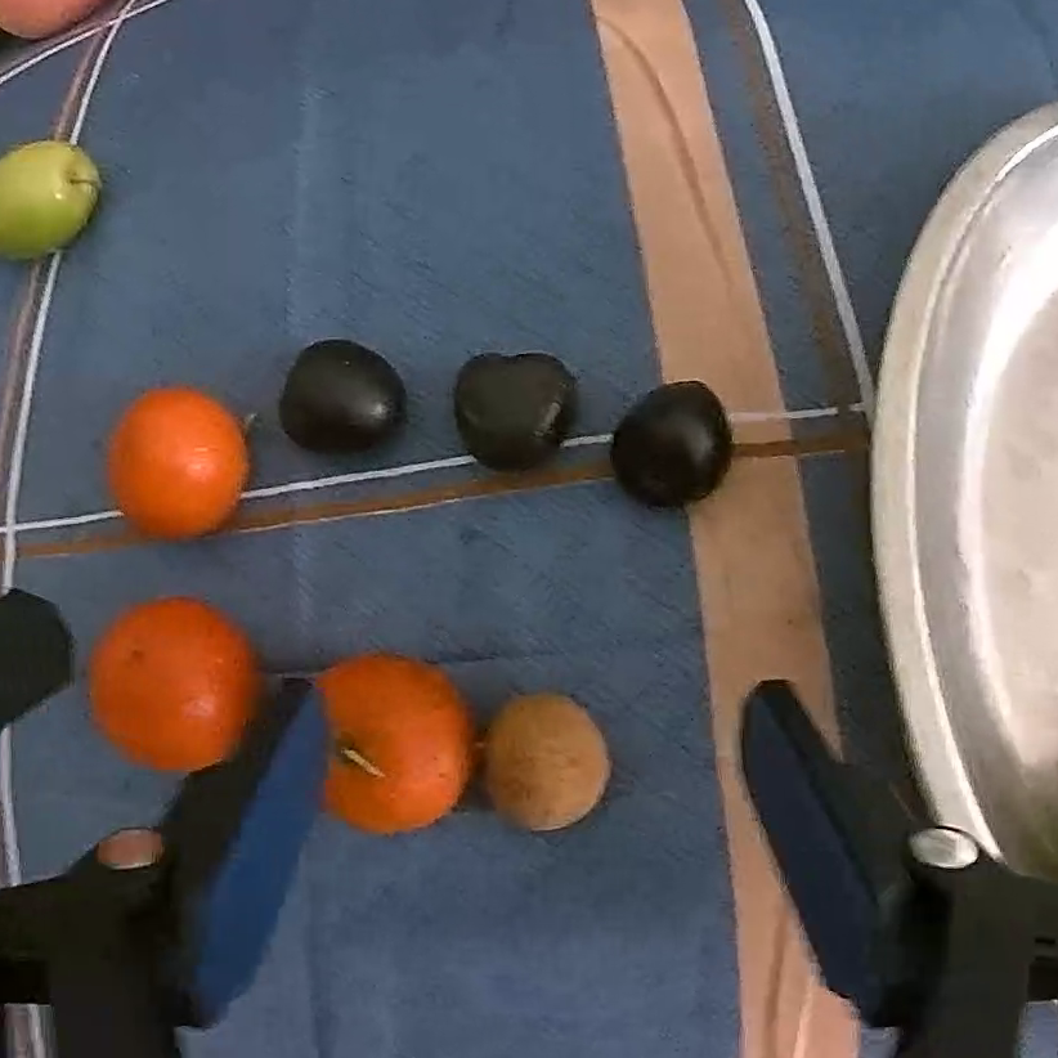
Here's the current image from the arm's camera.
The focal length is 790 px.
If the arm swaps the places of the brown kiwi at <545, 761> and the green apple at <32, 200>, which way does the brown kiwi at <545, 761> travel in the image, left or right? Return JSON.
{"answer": "left"}
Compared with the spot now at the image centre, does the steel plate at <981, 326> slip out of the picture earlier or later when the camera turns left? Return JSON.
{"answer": "earlier"}
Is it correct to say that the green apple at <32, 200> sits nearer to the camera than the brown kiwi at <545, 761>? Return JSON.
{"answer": "no"}
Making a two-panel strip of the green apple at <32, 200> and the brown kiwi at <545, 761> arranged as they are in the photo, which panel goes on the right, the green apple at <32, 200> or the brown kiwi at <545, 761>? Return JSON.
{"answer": "the brown kiwi"}
